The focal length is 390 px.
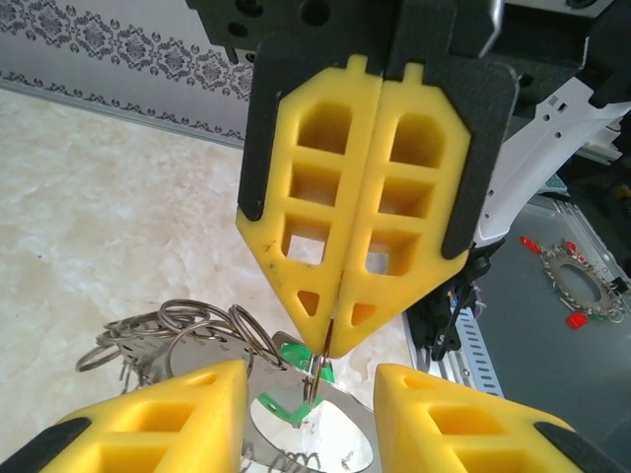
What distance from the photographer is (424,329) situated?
0.519 m

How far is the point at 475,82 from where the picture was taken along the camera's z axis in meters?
0.075

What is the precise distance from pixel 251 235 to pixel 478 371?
52.4 centimetres

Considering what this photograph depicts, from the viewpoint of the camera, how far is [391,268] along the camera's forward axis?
9.1 centimetres

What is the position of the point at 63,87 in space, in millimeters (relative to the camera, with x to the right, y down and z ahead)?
(-415, -258, 648)

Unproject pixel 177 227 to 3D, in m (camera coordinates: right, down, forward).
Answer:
(-0.170, -0.016, 0.503)

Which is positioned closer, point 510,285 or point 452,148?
point 452,148

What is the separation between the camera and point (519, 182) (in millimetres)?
399

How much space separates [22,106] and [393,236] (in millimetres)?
655

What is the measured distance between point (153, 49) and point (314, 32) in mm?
641

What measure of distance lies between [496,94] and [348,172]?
0.033 metres

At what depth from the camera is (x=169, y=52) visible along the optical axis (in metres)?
0.615

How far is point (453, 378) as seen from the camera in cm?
49.4

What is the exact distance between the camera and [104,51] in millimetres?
609

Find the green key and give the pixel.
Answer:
(292, 355)

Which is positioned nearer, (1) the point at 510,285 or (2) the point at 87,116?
(2) the point at 87,116

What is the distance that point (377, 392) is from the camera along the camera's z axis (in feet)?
0.300

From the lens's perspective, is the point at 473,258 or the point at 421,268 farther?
the point at 473,258
